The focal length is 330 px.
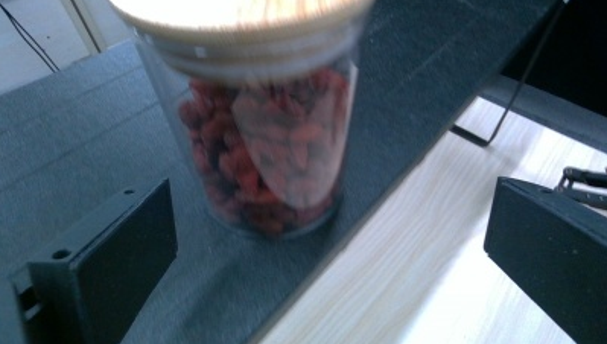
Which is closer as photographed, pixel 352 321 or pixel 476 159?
pixel 352 321

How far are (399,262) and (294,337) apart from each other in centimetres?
12.6

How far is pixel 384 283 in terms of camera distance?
1.065ft

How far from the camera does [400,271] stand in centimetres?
33.2

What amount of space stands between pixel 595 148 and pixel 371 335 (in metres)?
0.39

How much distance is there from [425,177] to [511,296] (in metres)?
0.15

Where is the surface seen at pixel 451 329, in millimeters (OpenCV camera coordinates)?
(132, 141, 298)

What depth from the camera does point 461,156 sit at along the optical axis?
0.43 meters

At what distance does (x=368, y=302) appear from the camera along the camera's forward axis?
0.31 m

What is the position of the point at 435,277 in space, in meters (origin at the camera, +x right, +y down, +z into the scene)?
(0.130, 0.104, 0.328)

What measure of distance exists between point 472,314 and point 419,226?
0.10 m

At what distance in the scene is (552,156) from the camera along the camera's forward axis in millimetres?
427

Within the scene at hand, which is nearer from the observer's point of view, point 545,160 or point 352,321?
point 352,321

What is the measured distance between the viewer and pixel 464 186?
39.8cm

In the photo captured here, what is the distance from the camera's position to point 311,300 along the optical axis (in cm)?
31.5

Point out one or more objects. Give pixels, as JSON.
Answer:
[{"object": "jar", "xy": [268, 151]}]

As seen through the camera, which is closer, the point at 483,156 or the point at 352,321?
the point at 352,321

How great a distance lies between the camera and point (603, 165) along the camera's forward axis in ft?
1.38
